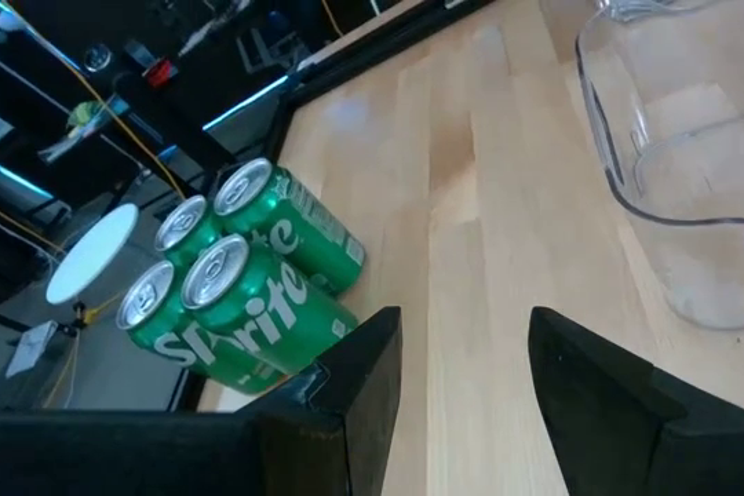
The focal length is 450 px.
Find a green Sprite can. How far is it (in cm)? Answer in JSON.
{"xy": [166, 332], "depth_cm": 29.9}
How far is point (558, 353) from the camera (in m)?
0.085
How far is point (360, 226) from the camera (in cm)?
43.4
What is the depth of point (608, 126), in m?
0.343
